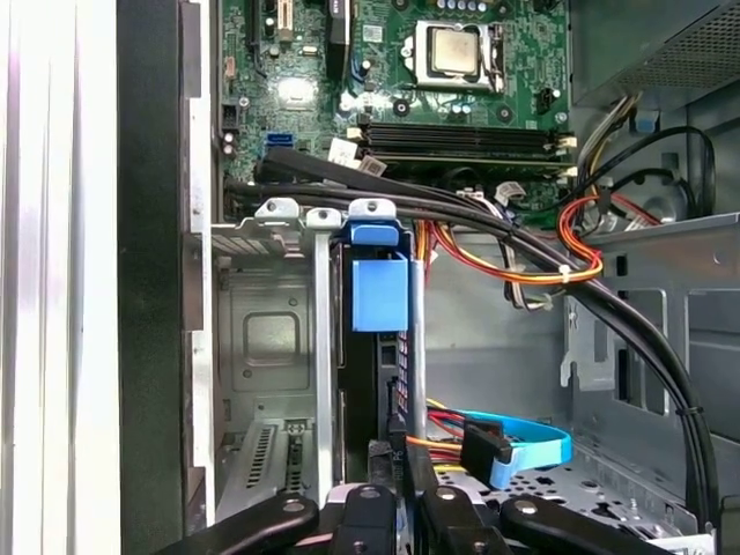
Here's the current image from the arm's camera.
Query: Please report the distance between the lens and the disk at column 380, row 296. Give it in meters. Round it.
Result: 0.17 m
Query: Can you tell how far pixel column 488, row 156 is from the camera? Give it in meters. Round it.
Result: 0.32 m
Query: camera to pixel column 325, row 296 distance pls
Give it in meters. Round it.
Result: 0.17 m
